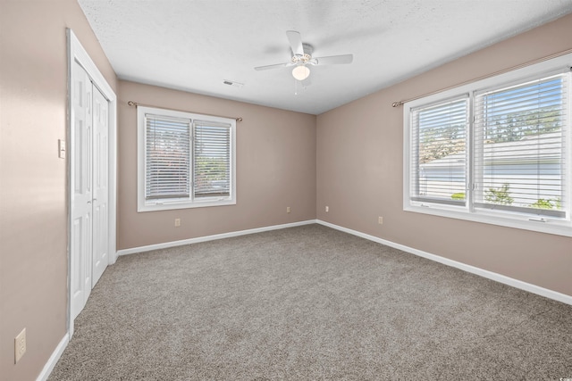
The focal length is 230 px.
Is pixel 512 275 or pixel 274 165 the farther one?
pixel 274 165

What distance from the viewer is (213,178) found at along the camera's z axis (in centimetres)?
428

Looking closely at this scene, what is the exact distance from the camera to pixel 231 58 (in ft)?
9.45

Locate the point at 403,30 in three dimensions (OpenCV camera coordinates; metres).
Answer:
(1.19, -1.62, 2.35)

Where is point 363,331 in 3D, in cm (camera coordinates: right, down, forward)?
(60, 109, 179)

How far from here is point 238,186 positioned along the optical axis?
4.52 meters

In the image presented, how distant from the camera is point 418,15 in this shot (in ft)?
6.99

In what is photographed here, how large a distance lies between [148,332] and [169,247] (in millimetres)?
2198

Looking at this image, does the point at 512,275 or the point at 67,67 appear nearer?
the point at 67,67

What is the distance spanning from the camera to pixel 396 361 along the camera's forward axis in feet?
4.90

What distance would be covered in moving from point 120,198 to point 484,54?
509 cm

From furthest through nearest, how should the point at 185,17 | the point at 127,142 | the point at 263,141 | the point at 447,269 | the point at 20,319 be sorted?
1. the point at 263,141
2. the point at 127,142
3. the point at 447,269
4. the point at 185,17
5. the point at 20,319

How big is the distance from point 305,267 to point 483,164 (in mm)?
2484

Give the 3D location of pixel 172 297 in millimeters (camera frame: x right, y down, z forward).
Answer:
(-1130, 1064, 2305)

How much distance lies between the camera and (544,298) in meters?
2.23

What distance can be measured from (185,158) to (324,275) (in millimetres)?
2951

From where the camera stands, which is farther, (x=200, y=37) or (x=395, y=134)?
(x=395, y=134)

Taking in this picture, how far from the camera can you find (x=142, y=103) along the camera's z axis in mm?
3582

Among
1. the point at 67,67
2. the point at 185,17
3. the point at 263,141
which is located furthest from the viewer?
the point at 263,141

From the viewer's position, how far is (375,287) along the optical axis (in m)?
2.49

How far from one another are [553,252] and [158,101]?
5235mm

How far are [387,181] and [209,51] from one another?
3.22 meters

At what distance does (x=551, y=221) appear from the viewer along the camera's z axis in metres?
2.25
